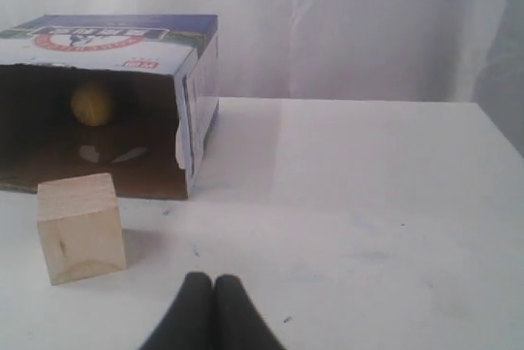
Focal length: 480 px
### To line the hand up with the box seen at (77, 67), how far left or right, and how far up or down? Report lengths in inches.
Translate 4.7 inches to the left and 0.7 inches up.

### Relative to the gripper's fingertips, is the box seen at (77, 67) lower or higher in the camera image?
In the camera image, the box seen at (77, 67) appears higher than the gripper's fingertips.

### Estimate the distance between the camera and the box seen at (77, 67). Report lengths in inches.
Roughly 17.3 inches from the viewpoint.

